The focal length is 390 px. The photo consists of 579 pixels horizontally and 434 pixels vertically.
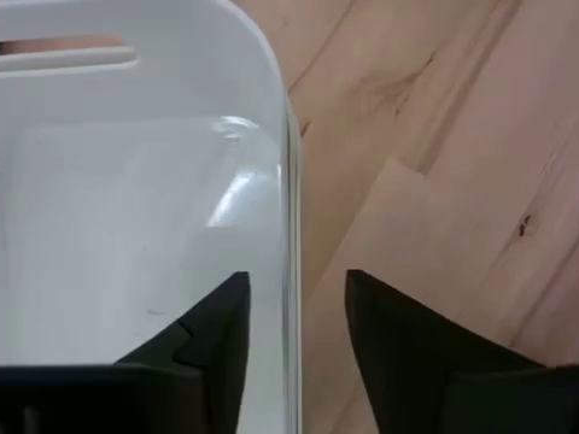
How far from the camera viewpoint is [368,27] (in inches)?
8.02

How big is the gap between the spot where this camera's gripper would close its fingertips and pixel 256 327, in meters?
0.11

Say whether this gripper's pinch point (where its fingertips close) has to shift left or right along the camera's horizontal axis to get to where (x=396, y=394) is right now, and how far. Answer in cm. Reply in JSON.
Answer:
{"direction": "right", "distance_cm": 1.9}

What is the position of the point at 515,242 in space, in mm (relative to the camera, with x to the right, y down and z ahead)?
(111, 13, 201)

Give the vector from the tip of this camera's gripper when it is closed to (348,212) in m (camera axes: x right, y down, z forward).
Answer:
(0.028, -0.023, 0.097)

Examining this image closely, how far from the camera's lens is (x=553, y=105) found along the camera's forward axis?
19.8 centimetres

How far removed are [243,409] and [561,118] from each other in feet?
0.72

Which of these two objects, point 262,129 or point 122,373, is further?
point 262,129

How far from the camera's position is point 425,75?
0.20m

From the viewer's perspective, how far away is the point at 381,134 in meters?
0.20

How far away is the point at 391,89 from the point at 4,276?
24.5cm

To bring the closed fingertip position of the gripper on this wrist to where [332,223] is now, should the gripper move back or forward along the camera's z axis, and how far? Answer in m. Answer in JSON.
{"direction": "forward", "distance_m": 0.097}

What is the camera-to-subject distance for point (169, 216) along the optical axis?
0.21 metres

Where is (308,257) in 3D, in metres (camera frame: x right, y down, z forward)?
(0.009, 0.021, 0.208)

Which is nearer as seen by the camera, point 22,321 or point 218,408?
point 218,408

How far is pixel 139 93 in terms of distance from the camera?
7.77 inches

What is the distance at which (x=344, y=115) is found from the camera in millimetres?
206

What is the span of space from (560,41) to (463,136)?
6.2cm

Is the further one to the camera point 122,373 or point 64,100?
point 64,100

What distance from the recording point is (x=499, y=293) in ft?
0.66

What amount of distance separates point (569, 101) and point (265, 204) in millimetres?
155

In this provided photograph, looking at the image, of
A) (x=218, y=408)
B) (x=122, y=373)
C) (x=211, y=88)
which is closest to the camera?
(x=122, y=373)

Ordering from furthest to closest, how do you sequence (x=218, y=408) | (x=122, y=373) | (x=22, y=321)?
(x=22, y=321) → (x=218, y=408) → (x=122, y=373)

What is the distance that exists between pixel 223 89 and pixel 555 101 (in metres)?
0.16

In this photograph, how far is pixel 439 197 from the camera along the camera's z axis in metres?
0.20

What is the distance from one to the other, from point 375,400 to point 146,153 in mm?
177

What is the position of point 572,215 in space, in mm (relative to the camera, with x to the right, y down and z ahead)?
(137, -1, 198)
